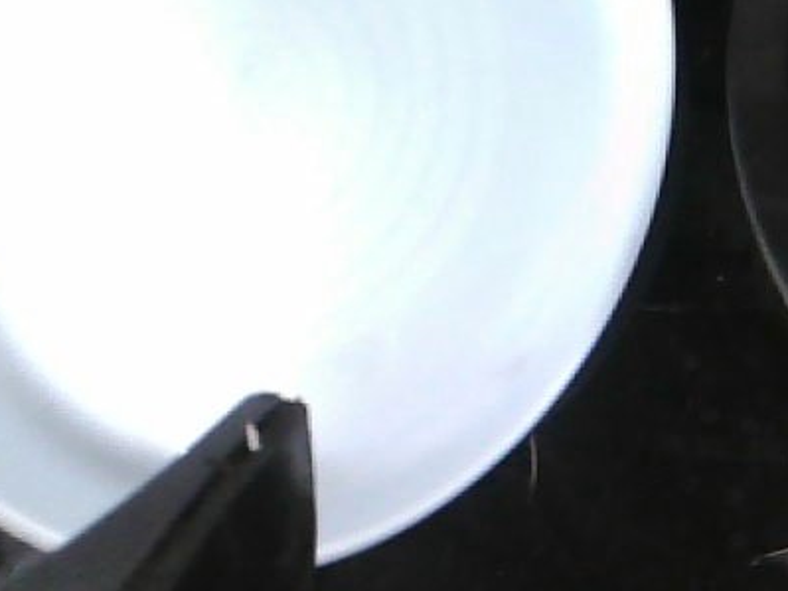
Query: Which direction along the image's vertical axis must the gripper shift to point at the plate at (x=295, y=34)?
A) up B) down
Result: A)
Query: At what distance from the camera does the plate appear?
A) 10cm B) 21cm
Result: B)
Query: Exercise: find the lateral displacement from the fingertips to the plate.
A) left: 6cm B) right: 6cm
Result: A)
